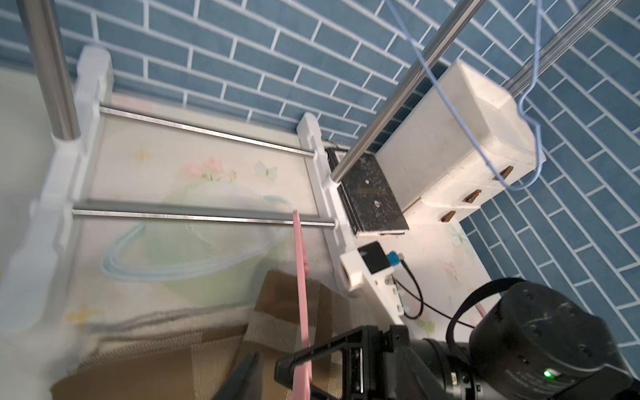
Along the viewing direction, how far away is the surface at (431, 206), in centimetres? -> 59.1 centimetres.
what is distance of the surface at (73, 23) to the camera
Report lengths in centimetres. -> 37.8 centimetres.
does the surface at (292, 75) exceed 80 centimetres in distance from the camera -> Nope.
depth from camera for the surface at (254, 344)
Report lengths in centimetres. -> 29.0 centimetres.
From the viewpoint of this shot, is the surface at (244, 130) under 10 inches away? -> Nope.
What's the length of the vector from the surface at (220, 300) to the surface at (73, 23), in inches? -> 16.2 inches.
